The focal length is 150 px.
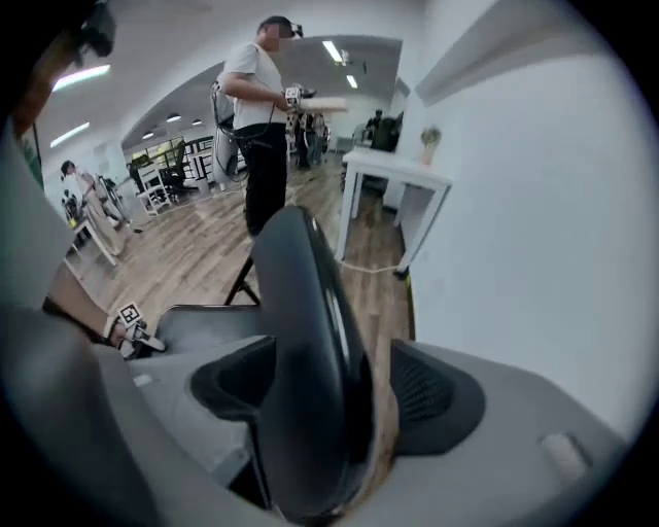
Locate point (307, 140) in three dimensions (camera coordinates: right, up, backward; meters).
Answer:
(-0.616, 3.266, -3.438)

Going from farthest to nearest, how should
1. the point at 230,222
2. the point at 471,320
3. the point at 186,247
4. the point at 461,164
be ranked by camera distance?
the point at 230,222
the point at 186,247
the point at 461,164
the point at 471,320

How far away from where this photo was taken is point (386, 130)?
1.50 meters

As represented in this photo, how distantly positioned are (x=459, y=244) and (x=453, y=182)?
0.38m

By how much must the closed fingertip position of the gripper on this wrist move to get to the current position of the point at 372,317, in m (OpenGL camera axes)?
(0.264, -0.279, -0.812)

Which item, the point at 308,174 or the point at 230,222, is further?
the point at 308,174

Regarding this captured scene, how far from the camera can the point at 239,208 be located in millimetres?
1891

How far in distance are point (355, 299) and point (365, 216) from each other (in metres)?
1.18

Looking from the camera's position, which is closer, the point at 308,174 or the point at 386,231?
the point at 386,231

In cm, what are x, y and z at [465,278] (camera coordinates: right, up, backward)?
(51.8, -5.5, -48.4)

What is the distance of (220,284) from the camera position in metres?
1.03

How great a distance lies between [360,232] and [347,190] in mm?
742

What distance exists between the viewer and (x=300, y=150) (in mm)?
3539

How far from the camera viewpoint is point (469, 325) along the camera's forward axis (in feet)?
1.33

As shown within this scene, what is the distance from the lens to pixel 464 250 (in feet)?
1.70

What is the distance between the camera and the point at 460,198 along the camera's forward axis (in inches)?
22.79

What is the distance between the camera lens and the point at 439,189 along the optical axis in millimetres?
704

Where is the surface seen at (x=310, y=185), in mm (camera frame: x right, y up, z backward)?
(-364, 1409, -2599)

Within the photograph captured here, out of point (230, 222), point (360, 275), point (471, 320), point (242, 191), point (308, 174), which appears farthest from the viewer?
point (308, 174)

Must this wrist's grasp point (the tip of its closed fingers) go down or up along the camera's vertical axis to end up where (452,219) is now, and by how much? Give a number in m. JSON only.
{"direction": "up", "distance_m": 0.275}

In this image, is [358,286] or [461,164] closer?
[461,164]

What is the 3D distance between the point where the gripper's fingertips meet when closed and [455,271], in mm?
705

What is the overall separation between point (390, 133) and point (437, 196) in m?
1.47

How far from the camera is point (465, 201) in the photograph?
53.9 cm

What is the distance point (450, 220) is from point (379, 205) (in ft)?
5.19

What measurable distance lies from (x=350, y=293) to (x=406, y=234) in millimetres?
824

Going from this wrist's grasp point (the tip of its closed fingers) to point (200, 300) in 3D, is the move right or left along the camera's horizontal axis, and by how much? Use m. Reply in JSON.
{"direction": "left", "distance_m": 0.945}
